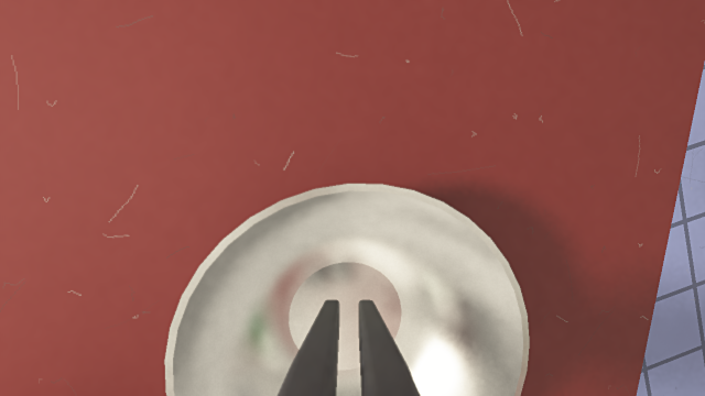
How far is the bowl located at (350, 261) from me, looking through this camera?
20.1 cm.

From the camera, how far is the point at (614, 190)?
22.2 cm.

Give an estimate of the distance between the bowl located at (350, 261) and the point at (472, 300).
6.7 cm.

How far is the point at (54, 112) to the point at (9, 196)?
4.7 cm.

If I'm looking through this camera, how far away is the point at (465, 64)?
20.0 cm.

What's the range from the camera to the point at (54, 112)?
17.6 cm.

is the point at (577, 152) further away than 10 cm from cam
Yes.

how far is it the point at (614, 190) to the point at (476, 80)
11.1 cm.

